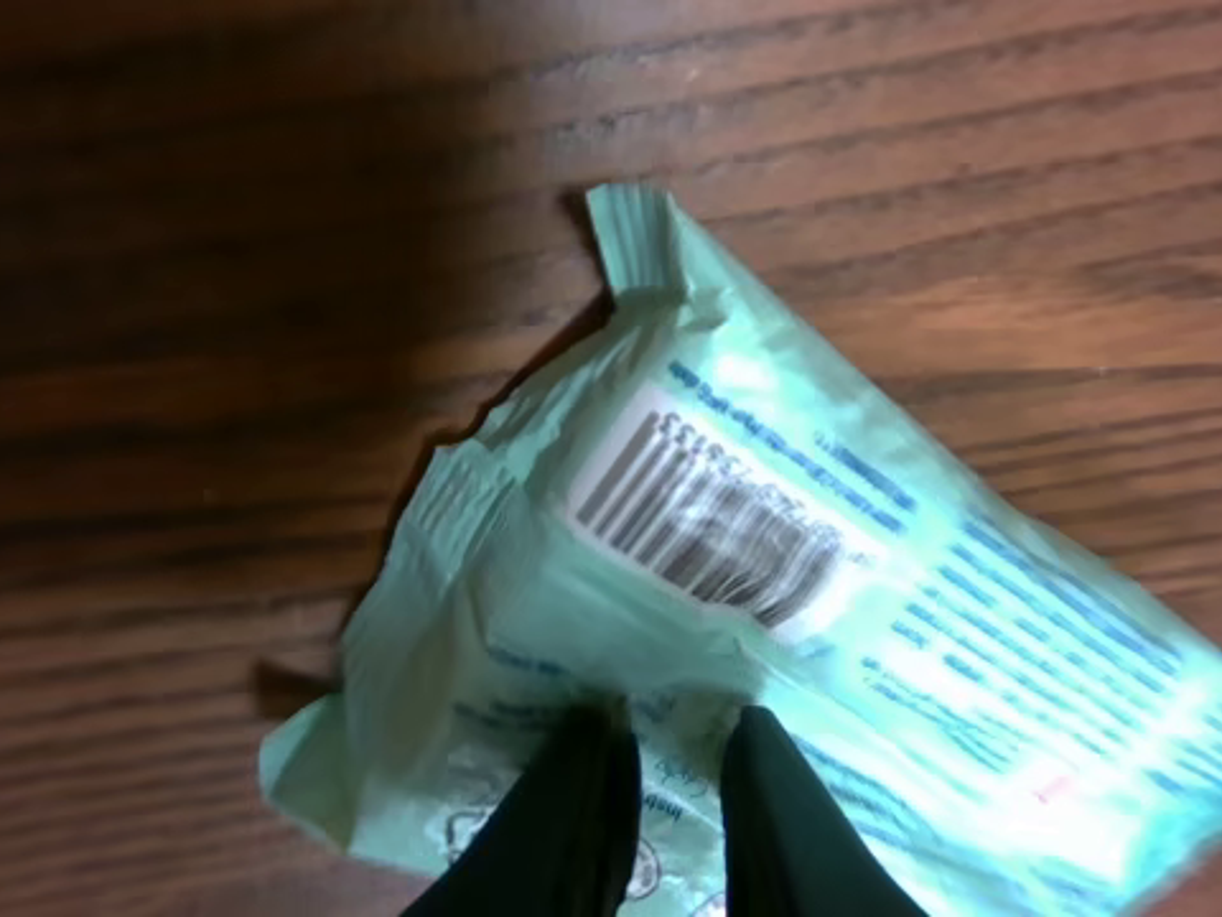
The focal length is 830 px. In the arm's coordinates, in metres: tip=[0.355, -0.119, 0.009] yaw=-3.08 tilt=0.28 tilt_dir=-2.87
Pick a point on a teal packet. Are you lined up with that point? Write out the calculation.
Teal packet: pixel (698, 543)
Where the gripper would land: (645, 753)
Offset right in the image ≈ 0.006 m
Offset up in the image ≈ 0.026 m
Image right, in the arm's axes = (cos(yaw), sin(yaw)) = (cos(-3.08), sin(-3.08)) = (-0.998, -0.062)
Image up, in the arm's axes = (-sin(yaw), cos(yaw)) = (0.062, -0.998)
Move = offset right * image right + offset up * image up = 0.006 * (-0.998, -0.062) + 0.026 * (0.062, -0.998) = (-0.004, -0.026) m
Target = tip + move = (0.355, -0.119) + (-0.004, -0.026) = (0.351, -0.145) m
Length of the move = sqrt((-0.004)^2 + (-0.026)^2) = 0.026 m
Lined up (within 0.02 m)? 0.026 >= 0.02, so no
